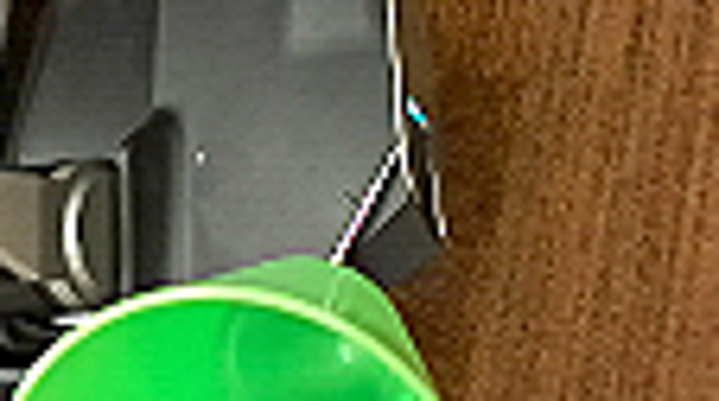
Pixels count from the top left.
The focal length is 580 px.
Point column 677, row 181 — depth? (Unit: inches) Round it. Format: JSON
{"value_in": 26}
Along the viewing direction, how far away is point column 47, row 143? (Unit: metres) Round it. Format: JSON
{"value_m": 0.53}
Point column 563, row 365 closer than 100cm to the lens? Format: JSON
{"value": true}
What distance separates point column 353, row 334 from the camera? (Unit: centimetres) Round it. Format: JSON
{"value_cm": 15}
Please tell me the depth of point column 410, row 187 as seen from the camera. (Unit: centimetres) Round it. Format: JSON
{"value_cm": 44}
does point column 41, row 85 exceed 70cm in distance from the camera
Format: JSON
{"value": false}
